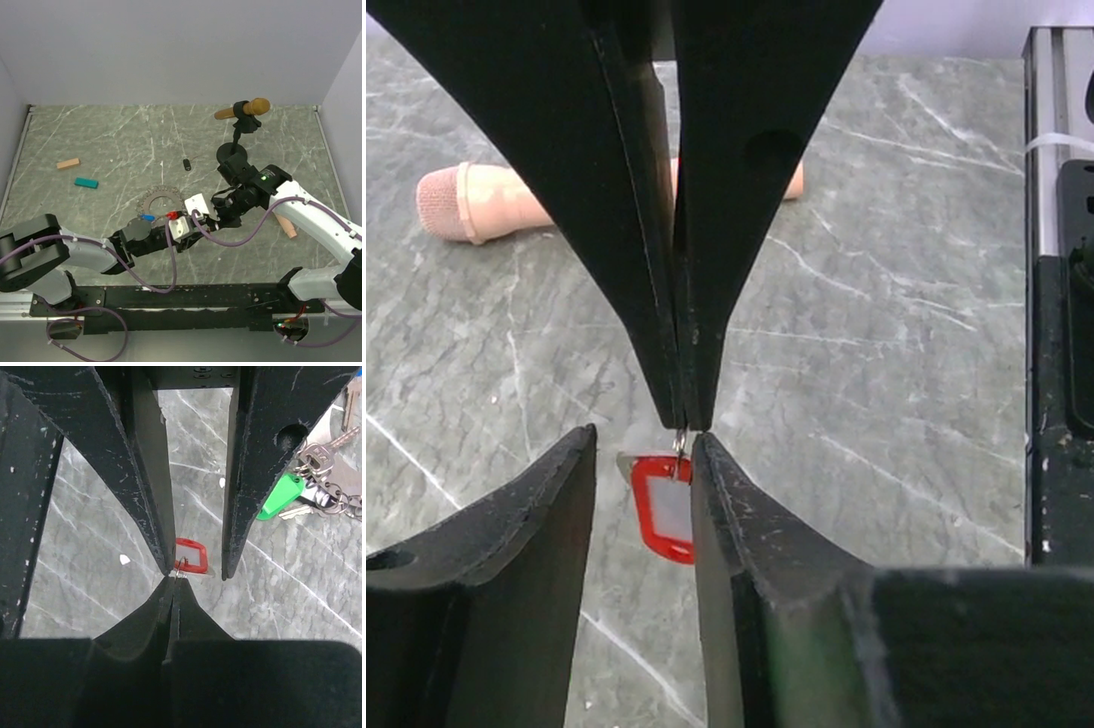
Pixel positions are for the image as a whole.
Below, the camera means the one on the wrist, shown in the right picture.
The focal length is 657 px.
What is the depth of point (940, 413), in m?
0.30
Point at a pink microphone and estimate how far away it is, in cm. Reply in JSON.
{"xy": [481, 197], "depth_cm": 38.8}
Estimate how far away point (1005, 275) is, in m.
0.35
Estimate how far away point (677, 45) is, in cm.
7.1
